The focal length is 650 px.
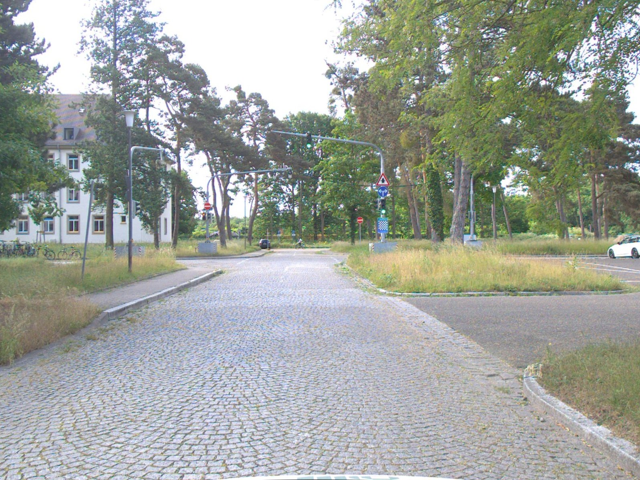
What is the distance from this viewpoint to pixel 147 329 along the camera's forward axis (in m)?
11.0

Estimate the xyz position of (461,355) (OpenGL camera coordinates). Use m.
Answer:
(1.91, -1.48, -8.70)

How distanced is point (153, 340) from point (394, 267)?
38.7 ft

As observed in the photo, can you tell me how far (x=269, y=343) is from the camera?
29.8 ft

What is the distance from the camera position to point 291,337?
9.78m

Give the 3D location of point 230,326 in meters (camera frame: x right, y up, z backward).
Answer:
(-1.54, -1.41, -11.04)

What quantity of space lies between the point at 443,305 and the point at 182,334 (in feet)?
21.2

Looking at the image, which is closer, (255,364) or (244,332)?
(255,364)

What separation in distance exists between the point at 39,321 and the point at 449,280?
448 inches

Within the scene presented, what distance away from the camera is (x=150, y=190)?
178 ft

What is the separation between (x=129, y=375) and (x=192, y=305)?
295 inches

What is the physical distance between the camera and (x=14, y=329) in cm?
884

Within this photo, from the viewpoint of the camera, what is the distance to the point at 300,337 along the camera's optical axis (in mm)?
9730

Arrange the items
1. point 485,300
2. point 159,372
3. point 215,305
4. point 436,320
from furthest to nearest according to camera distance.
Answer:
1. point 485,300
2. point 215,305
3. point 436,320
4. point 159,372

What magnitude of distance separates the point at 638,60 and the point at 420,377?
4.16 meters

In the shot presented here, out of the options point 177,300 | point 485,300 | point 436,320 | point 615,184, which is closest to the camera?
point 436,320

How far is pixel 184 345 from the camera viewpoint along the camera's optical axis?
30.1 ft

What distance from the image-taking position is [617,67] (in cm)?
731

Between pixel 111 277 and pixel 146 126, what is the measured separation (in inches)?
1303

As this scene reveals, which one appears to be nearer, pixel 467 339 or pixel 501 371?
pixel 501 371

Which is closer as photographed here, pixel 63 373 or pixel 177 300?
pixel 63 373

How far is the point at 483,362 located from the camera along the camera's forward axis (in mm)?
8255

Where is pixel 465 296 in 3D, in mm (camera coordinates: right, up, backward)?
(3819, -1414, -17056)
